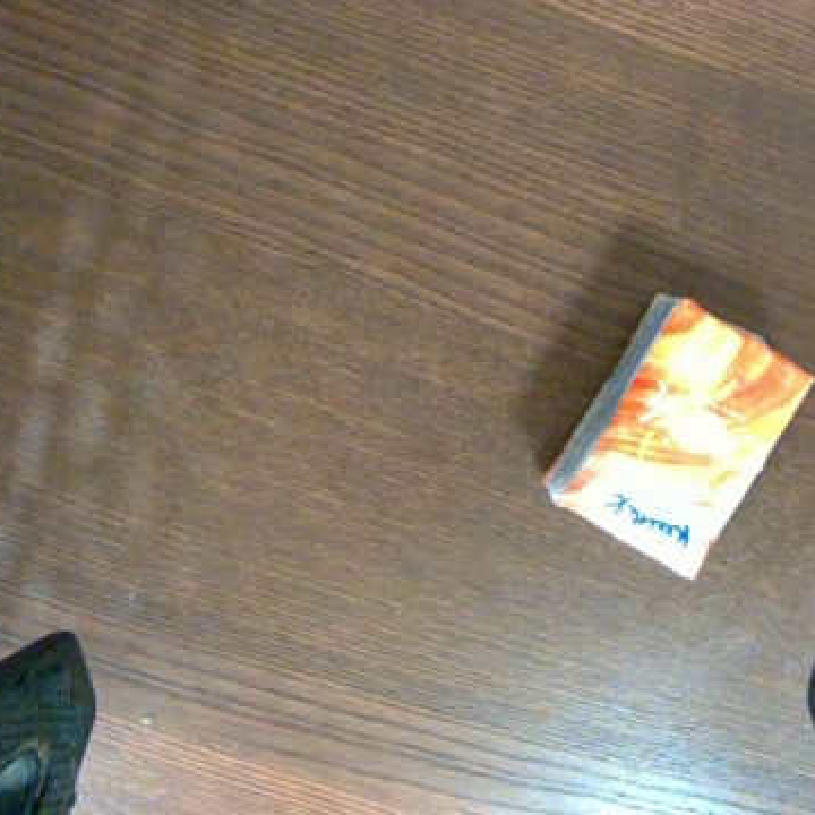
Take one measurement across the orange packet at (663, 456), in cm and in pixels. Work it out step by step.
Actual size: about 7.2 cm
Edges: (616, 534), (741, 329)
Size in the image = sqrt((741 - 616)^2 + (534 - 329)^2) = 240 px
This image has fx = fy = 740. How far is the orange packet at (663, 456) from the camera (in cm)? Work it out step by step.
Depth = focal length * actual size / size in the image = 740 * 7.2 / 240 = 22.2 cm
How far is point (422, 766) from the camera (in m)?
0.27
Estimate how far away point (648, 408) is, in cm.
22.0
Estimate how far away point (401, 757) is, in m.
0.27
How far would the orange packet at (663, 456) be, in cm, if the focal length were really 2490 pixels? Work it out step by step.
Depth = focal length * actual size / size in the image = 2490 * 7.2 / 240 = 74.7 cm
